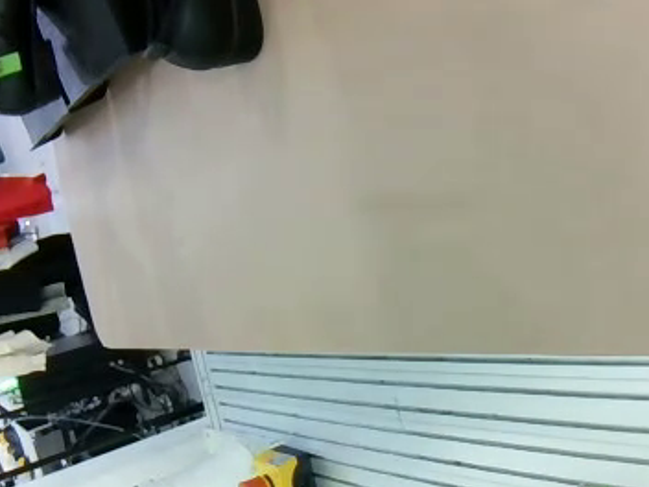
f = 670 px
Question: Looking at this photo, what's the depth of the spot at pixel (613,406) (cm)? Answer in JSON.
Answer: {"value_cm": 52.5}

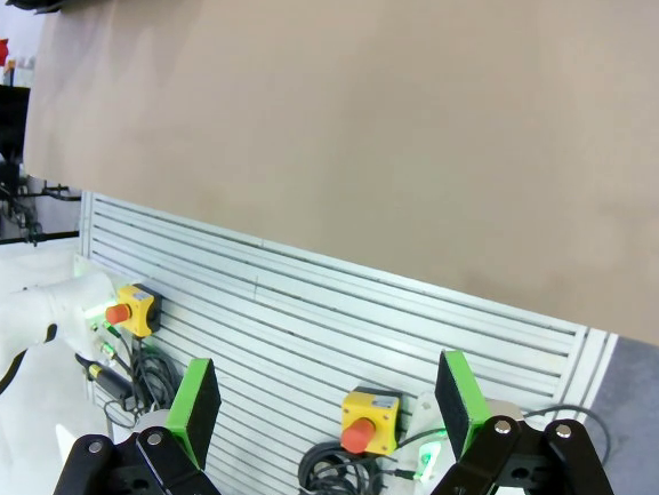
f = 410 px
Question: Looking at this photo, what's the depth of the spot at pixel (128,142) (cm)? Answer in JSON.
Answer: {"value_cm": 56.0}

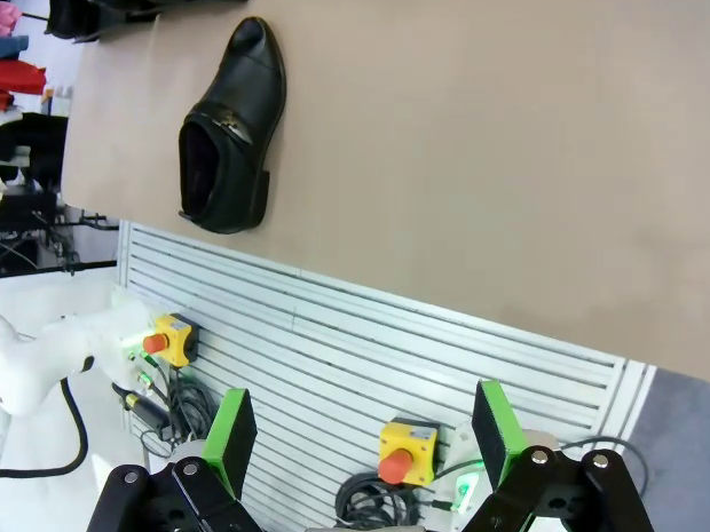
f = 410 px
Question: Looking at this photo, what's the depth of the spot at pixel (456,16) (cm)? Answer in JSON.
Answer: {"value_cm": 36.5}

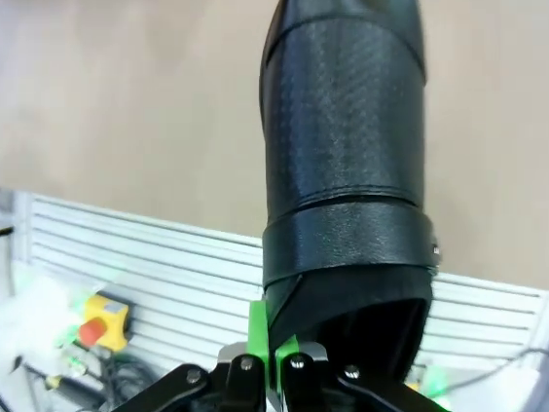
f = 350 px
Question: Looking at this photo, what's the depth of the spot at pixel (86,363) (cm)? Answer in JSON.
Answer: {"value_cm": 56.5}

